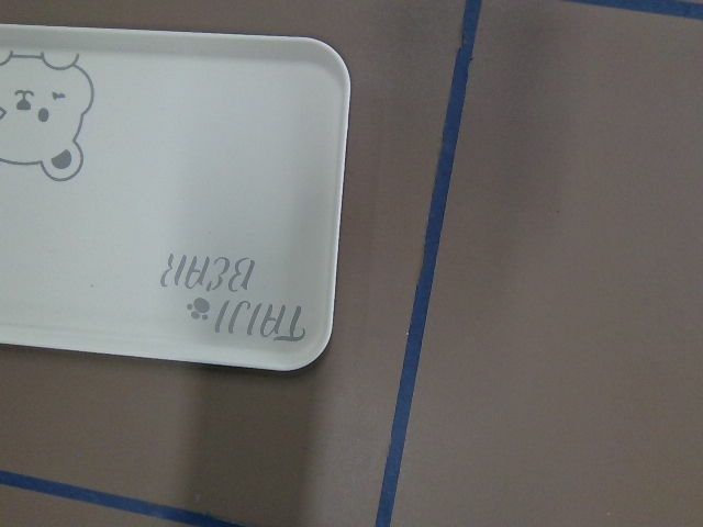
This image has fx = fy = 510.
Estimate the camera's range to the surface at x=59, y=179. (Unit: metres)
Close to 0.362 m.
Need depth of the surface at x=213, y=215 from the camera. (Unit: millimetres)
Maybe 355 mm.
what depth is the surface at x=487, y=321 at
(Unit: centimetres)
It's about 34.4 cm away.
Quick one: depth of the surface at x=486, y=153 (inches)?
About 13.4 in from the camera.
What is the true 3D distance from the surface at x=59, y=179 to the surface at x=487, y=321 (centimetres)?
~31.7 cm
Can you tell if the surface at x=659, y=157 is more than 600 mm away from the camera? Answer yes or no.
No.
